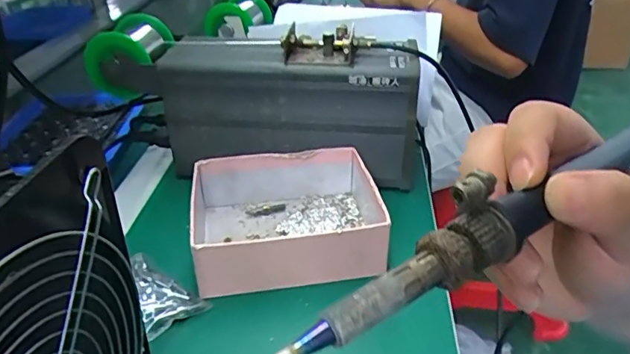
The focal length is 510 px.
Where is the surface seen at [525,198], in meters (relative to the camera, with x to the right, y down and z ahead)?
(0.080, 0.008, 0.194)

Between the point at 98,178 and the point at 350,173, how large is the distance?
312 millimetres

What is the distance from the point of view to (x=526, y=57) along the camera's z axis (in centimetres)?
75.8

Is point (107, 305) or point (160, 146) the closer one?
point (107, 305)

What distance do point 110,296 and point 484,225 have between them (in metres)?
0.189

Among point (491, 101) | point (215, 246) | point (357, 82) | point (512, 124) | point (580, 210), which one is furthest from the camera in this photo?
point (491, 101)

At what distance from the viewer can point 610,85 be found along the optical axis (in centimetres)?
205.9

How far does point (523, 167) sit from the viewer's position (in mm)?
198

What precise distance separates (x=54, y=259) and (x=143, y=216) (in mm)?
312

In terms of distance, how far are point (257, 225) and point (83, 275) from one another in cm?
26.7

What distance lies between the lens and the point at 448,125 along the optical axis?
950 mm

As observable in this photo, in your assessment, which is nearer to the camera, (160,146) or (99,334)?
(99,334)

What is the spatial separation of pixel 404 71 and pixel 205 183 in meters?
0.216

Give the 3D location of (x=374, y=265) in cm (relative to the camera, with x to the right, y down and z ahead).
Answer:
(5.0, 7.4, 43.2)

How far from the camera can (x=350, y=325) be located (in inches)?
5.89

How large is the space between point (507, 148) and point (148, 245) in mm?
357

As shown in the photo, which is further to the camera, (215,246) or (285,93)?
(285,93)

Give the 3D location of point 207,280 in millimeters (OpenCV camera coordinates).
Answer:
(-85, 82, 407)

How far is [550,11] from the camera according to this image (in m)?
0.751

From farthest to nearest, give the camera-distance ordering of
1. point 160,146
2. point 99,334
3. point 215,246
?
1. point 160,146
2. point 215,246
3. point 99,334

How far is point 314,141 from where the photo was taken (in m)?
0.514

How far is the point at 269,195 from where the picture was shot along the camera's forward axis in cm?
52.6

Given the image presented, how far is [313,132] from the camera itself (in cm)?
51.3
